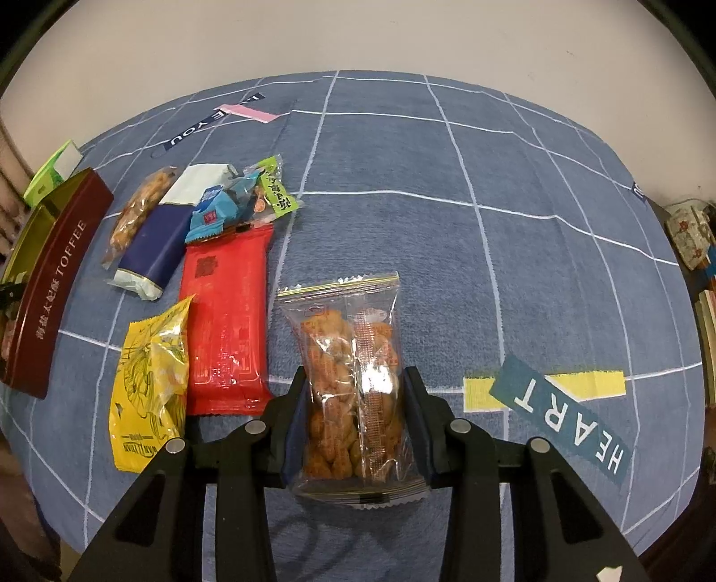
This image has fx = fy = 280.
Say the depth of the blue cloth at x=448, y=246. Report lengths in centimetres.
16.0 centimetres
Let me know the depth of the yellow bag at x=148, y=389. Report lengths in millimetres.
96 millimetres
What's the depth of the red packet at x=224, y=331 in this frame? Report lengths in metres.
0.124 metres
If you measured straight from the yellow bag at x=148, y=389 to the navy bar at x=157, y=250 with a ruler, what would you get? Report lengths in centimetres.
9.3 centimetres
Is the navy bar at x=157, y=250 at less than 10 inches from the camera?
Yes
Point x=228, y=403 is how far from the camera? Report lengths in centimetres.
11.5 centimetres
